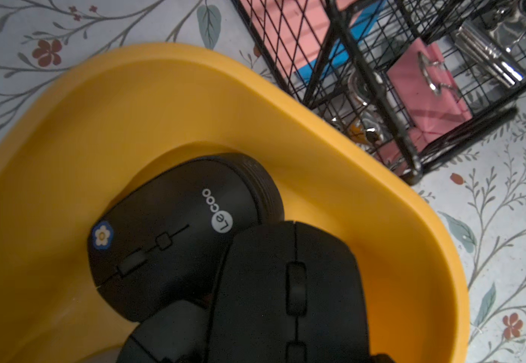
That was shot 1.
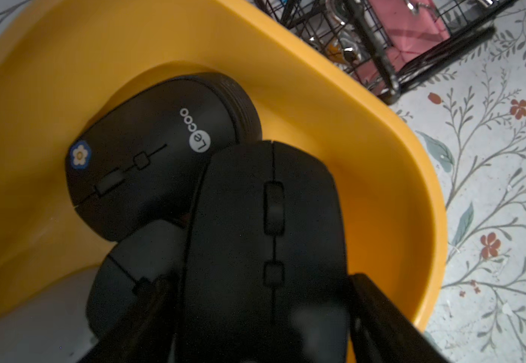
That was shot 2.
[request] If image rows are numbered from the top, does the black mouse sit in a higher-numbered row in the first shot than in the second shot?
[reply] Yes.
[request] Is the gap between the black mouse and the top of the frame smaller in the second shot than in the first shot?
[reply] Yes.
